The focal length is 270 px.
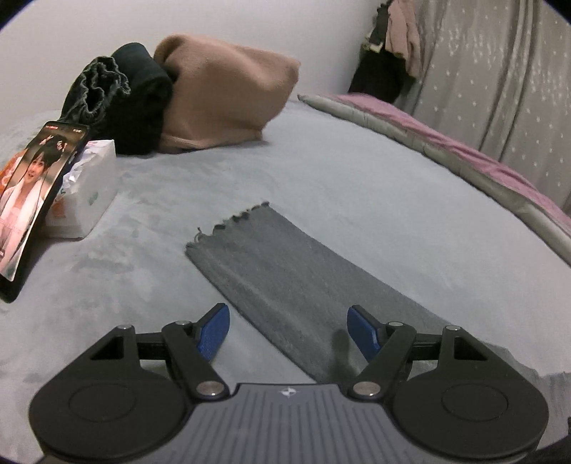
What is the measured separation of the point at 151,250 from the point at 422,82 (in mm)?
2490

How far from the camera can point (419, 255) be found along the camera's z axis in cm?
26.3

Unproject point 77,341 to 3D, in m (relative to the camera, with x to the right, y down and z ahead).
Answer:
(-0.118, 0.053, 0.109)

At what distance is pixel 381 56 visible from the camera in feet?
5.573

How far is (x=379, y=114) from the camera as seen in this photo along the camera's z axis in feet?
2.910

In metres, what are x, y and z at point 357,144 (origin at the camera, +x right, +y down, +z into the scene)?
(0.173, -0.256, 0.619)

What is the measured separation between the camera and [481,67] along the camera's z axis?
1335 millimetres

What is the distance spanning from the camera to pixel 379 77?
1806 millimetres

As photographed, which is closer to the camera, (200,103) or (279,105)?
(200,103)

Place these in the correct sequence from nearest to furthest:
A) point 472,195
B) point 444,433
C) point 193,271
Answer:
point 444,433, point 193,271, point 472,195

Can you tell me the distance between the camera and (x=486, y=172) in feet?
2.173

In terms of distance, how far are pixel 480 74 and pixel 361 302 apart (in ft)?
7.803

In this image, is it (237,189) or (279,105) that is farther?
(279,105)

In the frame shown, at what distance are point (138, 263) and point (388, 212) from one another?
0.294 meters

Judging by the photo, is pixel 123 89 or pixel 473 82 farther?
pixel 473 82

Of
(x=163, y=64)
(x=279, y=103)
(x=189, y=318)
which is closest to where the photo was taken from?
(x=189, y=318)

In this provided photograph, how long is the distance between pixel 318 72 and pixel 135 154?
1.919 m

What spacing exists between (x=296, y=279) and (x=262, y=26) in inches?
66.93

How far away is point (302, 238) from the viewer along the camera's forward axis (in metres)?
0.237

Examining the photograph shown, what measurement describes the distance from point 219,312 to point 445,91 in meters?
2.422

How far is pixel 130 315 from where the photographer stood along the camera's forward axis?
134 millimetres

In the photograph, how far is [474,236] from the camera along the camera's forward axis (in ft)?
1.169

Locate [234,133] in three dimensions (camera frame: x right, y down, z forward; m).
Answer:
(-0.085, -0.180, 0.392)
